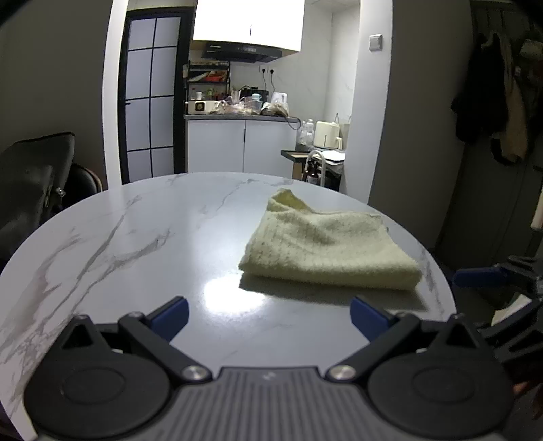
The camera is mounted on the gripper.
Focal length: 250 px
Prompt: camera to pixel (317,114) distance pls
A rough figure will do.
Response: 258 cm.

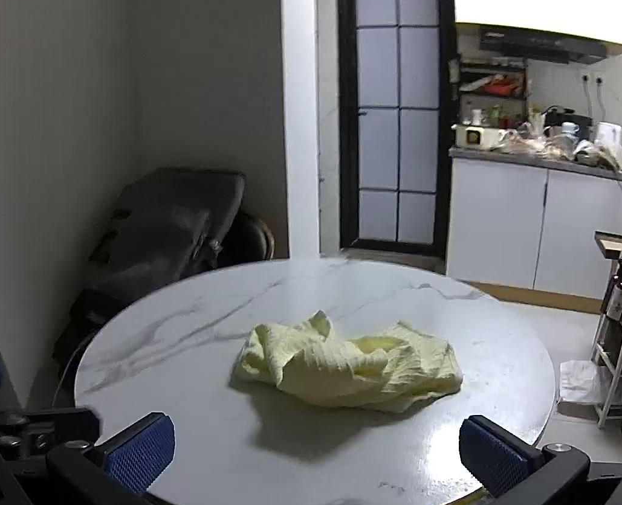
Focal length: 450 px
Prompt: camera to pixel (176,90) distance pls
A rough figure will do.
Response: 120 cm.

